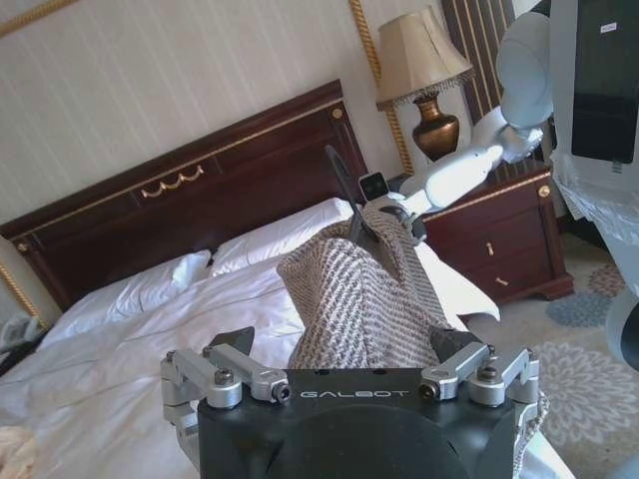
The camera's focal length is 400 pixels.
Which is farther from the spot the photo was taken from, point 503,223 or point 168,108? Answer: Point 168,108
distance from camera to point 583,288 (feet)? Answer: ~5.6 feet
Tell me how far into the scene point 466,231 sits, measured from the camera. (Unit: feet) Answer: ~5.3 feet
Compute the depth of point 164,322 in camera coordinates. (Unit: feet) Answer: ~4.4 feet
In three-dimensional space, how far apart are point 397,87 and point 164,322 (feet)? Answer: ~4.2 feet
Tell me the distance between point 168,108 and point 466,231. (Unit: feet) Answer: ~5.1 feet
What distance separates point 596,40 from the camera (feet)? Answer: ~1.1 feet
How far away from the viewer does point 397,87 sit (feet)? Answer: ~5.3 feet
